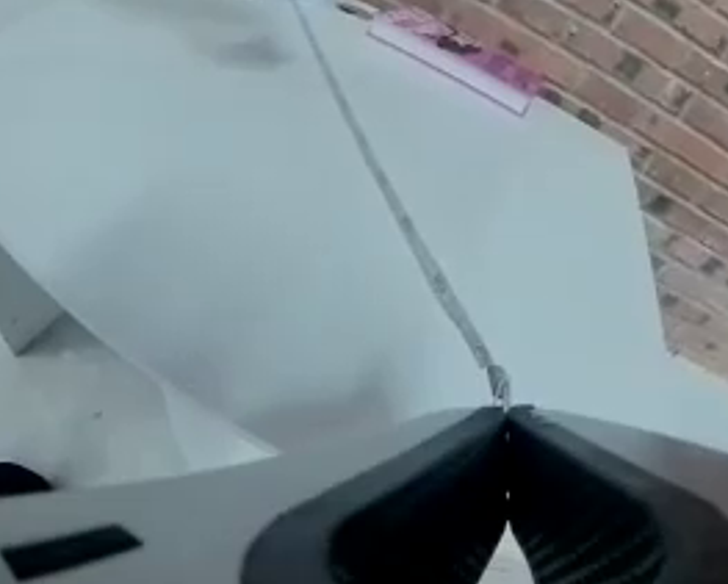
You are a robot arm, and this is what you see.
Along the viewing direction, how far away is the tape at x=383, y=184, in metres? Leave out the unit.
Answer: 0.312
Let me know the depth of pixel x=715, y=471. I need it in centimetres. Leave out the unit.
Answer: 5.7
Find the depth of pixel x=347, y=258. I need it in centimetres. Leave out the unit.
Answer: 25.7
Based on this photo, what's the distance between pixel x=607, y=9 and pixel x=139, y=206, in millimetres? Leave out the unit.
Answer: 629
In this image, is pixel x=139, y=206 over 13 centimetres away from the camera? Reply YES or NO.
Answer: YES
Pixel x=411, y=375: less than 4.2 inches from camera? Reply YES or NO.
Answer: NO
